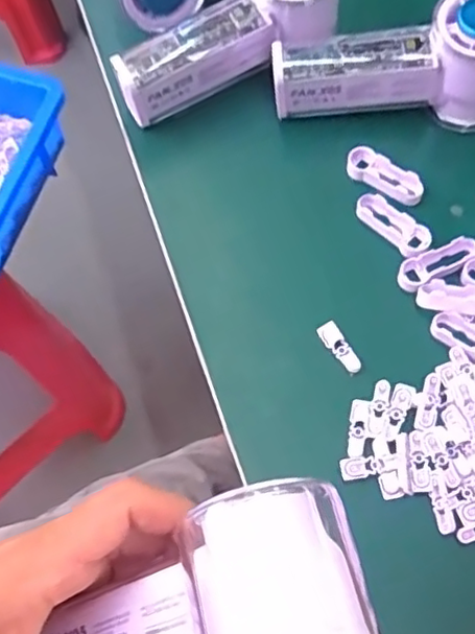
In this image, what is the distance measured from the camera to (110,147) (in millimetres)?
1380

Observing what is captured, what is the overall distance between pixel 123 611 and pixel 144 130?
0.32 meters

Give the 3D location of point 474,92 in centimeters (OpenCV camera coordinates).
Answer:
(14.6, -13.2, 42.8)

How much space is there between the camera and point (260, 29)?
443mm

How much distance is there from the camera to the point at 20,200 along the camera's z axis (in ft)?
2.32

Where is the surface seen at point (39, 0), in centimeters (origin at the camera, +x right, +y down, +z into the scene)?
(-35.0, -54.6, 134.3)

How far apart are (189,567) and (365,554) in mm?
137

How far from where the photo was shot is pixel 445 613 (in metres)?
0.30

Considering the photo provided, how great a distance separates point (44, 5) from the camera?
135.5 cm

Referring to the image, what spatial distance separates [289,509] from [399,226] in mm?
250

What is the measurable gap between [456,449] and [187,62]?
0.28 m

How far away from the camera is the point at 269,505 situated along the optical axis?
0.21 meters

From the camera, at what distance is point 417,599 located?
0.31m

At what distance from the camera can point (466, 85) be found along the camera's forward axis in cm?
42.4

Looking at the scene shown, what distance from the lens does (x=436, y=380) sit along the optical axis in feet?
1.18

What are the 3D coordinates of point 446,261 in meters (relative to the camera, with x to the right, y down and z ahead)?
(0.125, -0.029, 0.397)

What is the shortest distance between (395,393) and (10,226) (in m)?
0.48
